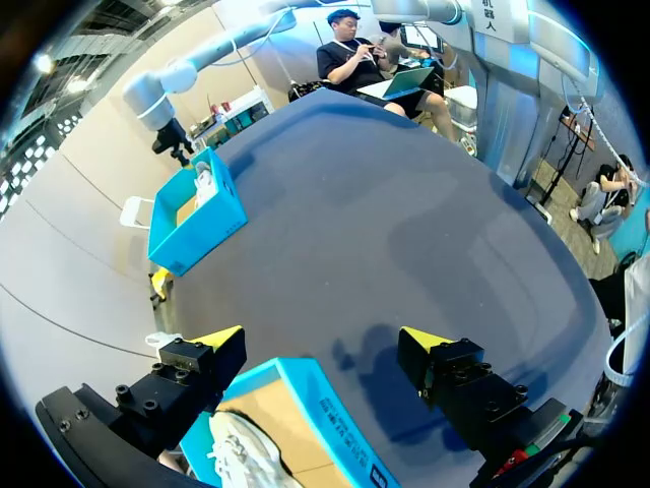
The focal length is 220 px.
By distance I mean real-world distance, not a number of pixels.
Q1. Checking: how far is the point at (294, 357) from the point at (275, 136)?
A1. 80.5 cm

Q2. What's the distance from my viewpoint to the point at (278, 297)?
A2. 45.0 cm

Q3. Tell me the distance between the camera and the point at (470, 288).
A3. 33.7 cm

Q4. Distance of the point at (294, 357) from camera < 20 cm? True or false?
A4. false

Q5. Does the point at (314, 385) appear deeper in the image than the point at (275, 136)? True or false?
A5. false

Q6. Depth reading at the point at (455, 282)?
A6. 35.2 cm

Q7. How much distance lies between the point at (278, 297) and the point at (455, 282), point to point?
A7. 36.5 cm

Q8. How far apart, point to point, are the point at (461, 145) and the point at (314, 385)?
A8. 143.0 cm

